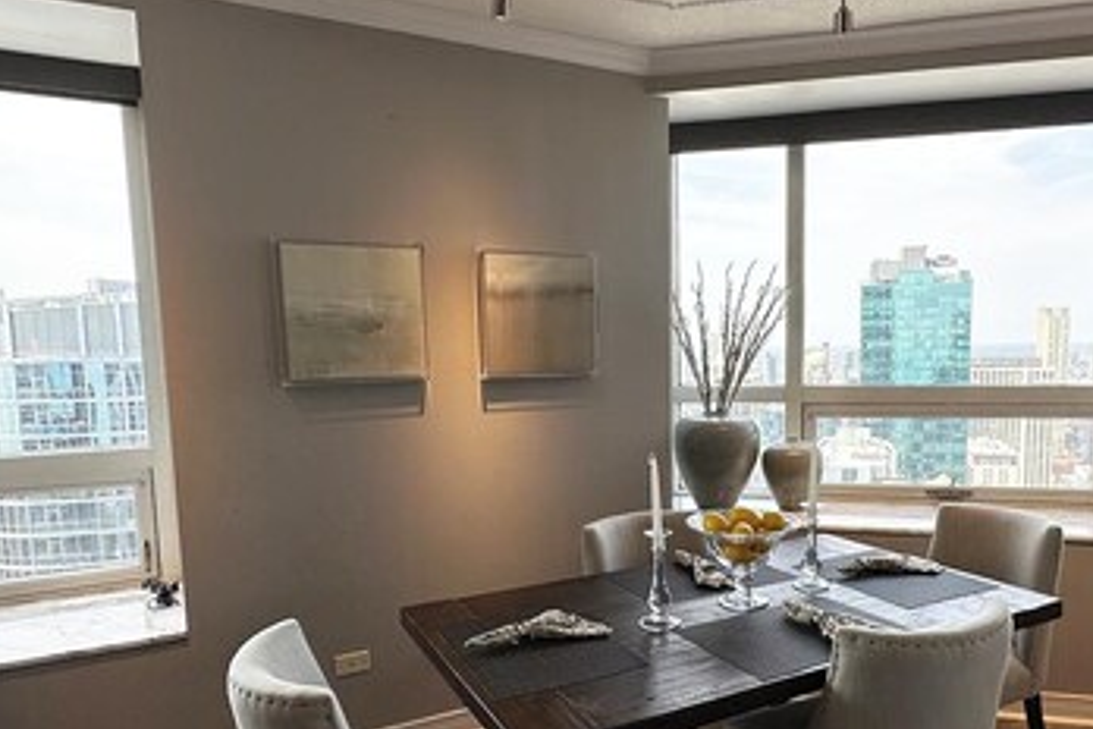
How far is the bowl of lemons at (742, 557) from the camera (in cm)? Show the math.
Endpoints: (742, 503), (742, 611)
Actual size ≈ 28.5 cm
Apparent size = 611 - 503 = 108 px
Focal length ≈ 820 px
Depth = focal length * actual size / apparent size = 820 * 28.5 / 108 = 216.4 cm
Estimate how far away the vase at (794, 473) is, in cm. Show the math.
Endpoints: (791, 441), (791, 514)
Actual size ≈ 27.6 cm
Apparent size = 514 - 441 = 73 px
Depth = focal length * actual size / apparent size = 820 * 27.6 / 73 = 310.0 cm
